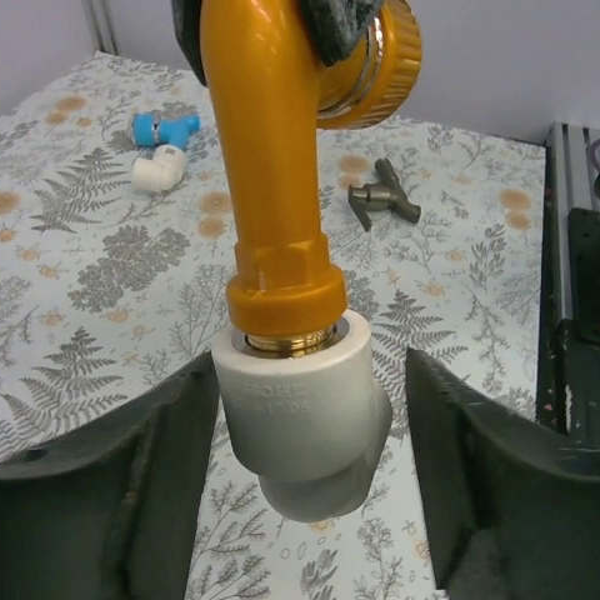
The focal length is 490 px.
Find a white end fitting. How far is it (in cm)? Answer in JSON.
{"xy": [309, 418], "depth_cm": 10.5}
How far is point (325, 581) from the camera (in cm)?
32.2
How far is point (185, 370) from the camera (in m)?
0.127
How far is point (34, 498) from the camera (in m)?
0.047
